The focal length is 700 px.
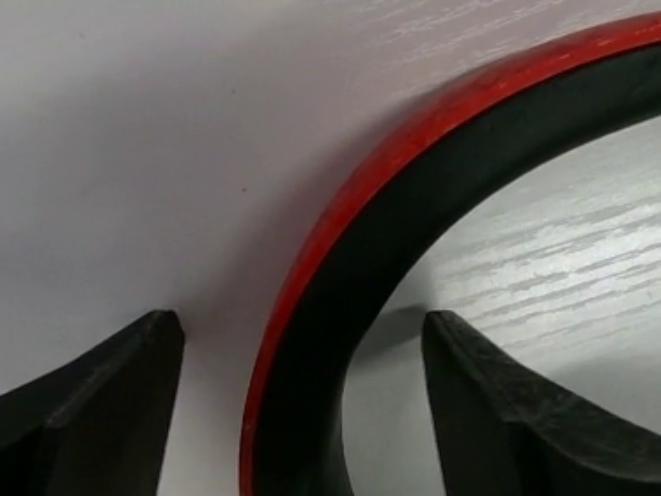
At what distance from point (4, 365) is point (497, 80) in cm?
11.8

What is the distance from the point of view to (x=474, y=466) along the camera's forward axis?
0.332 feet

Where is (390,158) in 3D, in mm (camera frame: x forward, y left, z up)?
(104, -9, 13)

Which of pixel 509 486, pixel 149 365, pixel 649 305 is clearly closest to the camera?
pixel 509 486

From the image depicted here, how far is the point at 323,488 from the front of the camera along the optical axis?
4.95 inches

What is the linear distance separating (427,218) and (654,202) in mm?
65

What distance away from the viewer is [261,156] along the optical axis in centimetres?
13.7

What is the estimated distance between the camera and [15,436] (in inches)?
3.08

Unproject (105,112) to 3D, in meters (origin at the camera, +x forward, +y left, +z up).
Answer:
(0.132, 0.043, 0.026)

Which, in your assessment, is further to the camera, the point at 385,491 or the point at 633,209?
the point at 385,491

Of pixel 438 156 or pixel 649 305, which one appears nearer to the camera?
pixel 438 156

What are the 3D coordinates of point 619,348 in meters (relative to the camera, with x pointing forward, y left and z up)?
(0.156, -0.065, -0.023)

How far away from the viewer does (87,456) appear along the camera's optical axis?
3.54 inches

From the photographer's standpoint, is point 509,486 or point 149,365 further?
point 149,365

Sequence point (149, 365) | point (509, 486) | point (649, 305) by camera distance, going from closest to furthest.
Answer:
point (509, 486)
point (149, 365)
point (649, 305)

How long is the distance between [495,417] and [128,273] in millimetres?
84

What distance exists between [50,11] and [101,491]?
3.33 inches

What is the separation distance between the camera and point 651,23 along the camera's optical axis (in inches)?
3.86

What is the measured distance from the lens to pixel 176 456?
160 mm

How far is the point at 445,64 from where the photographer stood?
0.434 feet

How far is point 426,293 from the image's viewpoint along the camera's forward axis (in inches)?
5.86

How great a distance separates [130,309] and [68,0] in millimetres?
62

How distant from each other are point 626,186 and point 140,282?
103 mm
